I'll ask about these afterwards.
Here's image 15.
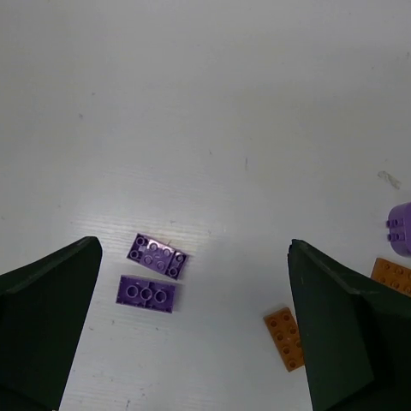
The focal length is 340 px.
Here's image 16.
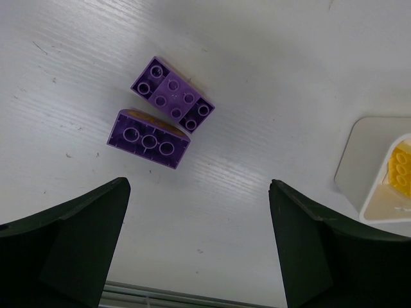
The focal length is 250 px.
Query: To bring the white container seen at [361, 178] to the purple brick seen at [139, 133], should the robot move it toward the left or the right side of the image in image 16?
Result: left
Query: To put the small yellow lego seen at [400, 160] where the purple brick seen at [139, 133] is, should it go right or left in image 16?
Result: left
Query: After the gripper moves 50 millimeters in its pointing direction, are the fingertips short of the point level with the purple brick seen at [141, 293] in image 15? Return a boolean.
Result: true
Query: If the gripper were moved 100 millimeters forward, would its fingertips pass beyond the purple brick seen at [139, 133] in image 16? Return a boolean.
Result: true
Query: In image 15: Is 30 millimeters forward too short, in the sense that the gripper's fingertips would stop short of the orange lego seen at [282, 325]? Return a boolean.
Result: true
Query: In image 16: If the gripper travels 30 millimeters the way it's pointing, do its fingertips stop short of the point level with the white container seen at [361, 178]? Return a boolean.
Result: true
